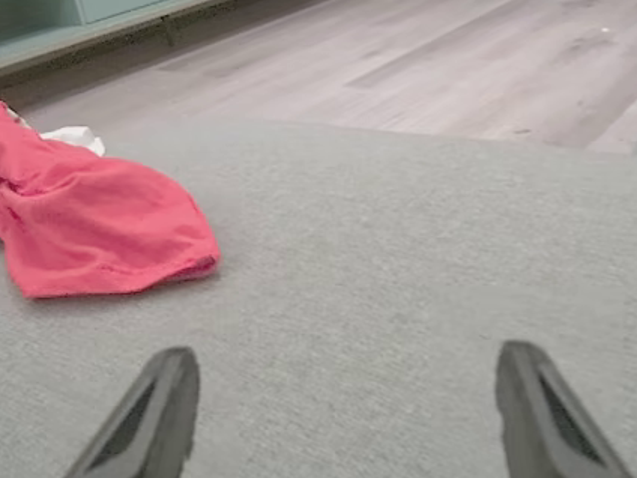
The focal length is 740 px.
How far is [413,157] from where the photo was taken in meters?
0.466

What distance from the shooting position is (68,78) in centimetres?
246.6

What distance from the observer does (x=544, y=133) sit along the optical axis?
1.517 m

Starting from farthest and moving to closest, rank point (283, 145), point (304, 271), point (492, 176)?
point (283, 145)
point (492, 176)
point (304, 271)

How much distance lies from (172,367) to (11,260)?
0.309m

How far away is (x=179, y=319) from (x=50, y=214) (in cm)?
9.4

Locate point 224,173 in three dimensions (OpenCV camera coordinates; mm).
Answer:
(-60, -41, 481)

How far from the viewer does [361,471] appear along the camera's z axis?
22.6 centimetres

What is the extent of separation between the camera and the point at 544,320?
0.275m

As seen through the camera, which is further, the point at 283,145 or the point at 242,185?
the point at 283,145

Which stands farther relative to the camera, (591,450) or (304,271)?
(304,271)

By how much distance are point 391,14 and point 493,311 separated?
2552mm

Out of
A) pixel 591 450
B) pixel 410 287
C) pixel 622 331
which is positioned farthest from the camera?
pixel 410 287

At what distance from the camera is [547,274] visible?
0.305m

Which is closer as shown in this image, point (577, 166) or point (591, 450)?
point (591, 450)

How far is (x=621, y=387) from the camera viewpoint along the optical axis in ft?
0.778

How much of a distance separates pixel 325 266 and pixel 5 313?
156 mm

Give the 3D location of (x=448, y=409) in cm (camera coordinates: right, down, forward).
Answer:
(4.4, 5.7, 24.3)

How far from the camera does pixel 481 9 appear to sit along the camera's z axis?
2.598 m

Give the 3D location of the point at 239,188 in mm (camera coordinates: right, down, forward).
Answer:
(-47, -30, 448)

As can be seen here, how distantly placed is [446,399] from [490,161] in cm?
22.5

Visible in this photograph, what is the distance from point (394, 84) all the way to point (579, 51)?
0.511 m

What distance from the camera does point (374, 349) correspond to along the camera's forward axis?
27.8 cm
